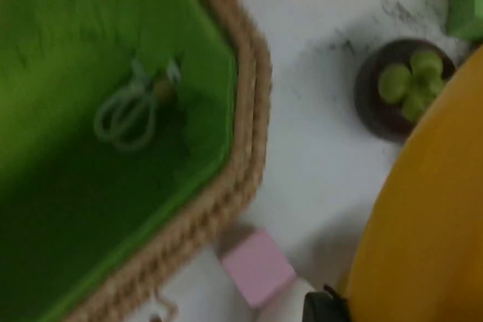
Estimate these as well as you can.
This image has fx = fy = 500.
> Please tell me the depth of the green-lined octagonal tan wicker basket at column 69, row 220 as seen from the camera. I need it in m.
~0.31 m
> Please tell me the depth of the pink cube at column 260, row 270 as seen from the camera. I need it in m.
~0.32 m
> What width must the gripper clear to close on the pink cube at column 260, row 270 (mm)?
~37 mm
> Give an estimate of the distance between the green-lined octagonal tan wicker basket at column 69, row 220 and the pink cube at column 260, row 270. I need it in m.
~0.12 m
